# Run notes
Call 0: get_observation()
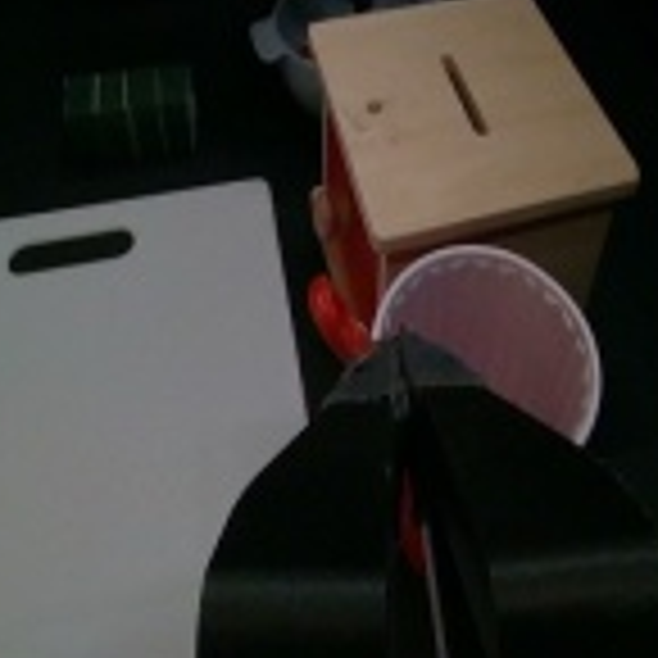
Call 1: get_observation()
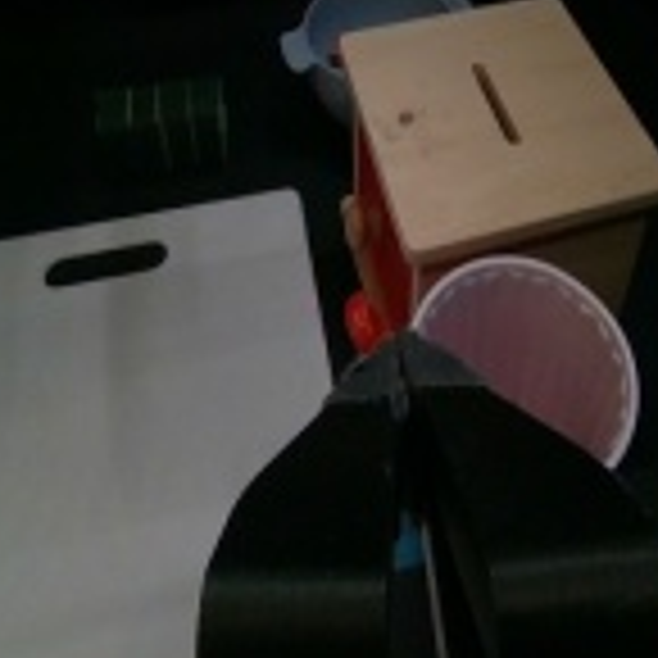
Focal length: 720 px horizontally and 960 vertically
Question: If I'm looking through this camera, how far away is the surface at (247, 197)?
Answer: approx. 51.2 cm

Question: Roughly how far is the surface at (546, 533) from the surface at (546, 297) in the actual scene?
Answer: approx. 25.6 cm

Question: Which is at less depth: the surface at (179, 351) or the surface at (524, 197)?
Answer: the surface at (524, 197)

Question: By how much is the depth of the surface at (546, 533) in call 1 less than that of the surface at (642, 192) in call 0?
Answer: 43.3 cm

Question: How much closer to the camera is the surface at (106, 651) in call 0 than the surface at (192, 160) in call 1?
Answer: 18.8 cm

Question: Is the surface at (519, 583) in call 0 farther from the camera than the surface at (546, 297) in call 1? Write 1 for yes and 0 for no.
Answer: 0

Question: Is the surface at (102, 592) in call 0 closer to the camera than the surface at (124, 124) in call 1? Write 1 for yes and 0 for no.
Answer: 1

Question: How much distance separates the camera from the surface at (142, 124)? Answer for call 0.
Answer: approx. 50.4 cm

